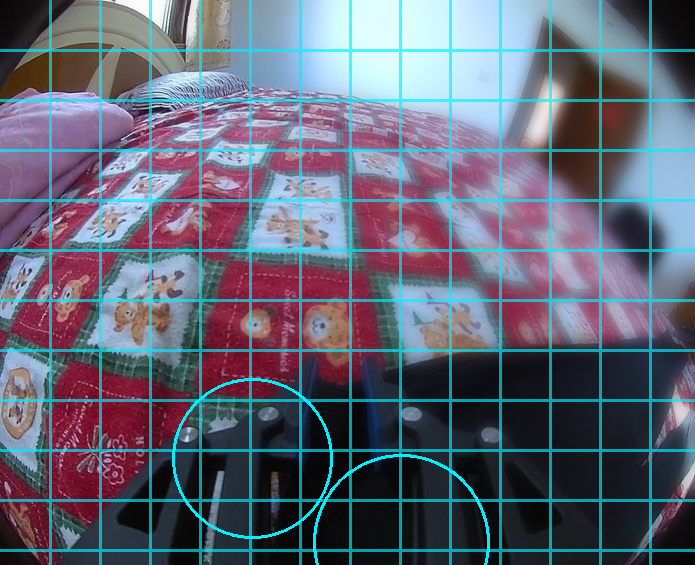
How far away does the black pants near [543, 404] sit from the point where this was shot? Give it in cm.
Close to 11.6 cm.
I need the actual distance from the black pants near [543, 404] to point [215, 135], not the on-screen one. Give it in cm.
I get 50.7 cm.
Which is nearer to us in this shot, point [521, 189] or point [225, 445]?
That's point [225, 445].
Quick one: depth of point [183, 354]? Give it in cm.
I'd estimate 11.6 cm.
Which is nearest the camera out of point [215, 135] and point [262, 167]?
It looks like point [262, 167] is nearer.
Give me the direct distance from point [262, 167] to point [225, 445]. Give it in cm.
Approximately 28.7 cm.
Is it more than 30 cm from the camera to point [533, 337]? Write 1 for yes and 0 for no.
0
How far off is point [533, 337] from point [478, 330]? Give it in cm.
That's roughly 6.2 cm.
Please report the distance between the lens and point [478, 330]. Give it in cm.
Estimated at 16.0 cm.
